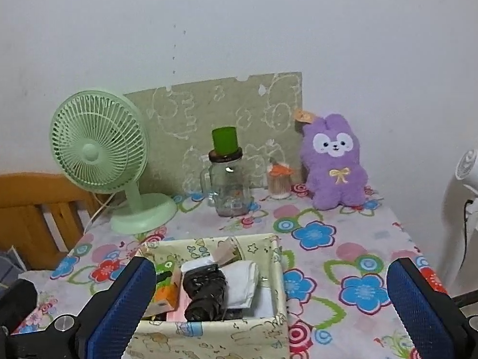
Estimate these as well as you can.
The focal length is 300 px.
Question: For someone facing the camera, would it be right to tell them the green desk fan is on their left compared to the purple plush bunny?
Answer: no

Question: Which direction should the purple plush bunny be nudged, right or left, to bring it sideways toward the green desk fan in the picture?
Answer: left

